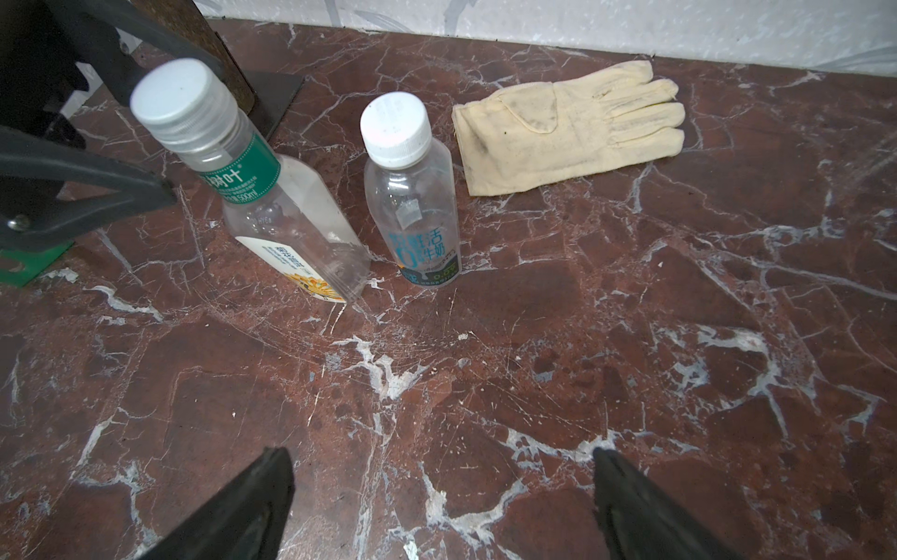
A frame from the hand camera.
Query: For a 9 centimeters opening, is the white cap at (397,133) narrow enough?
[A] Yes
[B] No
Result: [A]
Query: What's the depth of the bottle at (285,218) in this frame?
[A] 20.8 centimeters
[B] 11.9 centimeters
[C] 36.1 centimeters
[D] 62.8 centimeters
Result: [A]
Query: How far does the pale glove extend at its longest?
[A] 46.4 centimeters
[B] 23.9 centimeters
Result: [B]
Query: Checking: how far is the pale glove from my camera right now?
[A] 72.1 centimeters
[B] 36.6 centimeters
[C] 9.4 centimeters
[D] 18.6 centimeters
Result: [B]
